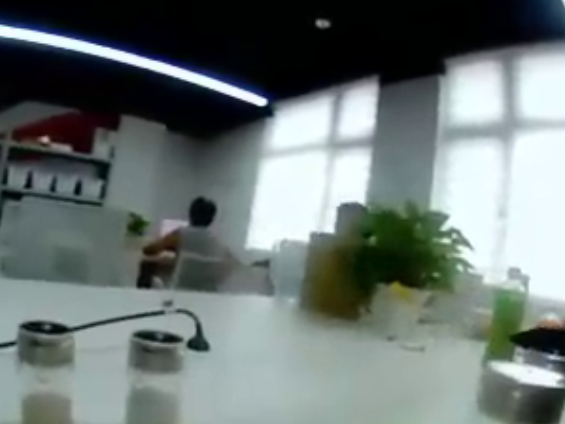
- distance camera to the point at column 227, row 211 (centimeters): 497.6
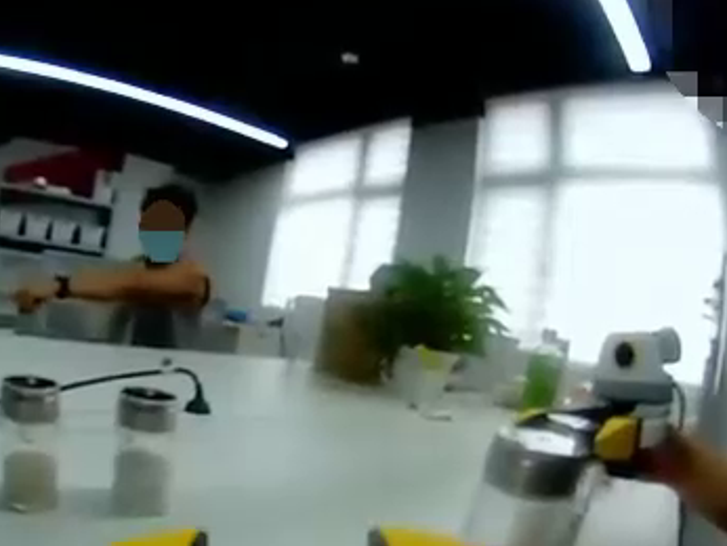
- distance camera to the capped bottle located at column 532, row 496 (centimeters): 20.1
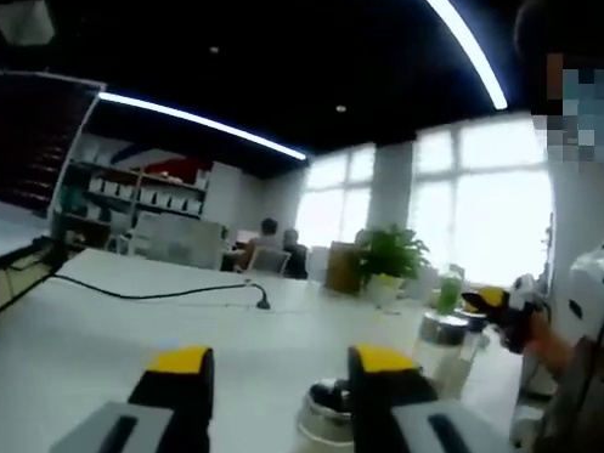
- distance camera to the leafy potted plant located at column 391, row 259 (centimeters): 107.4
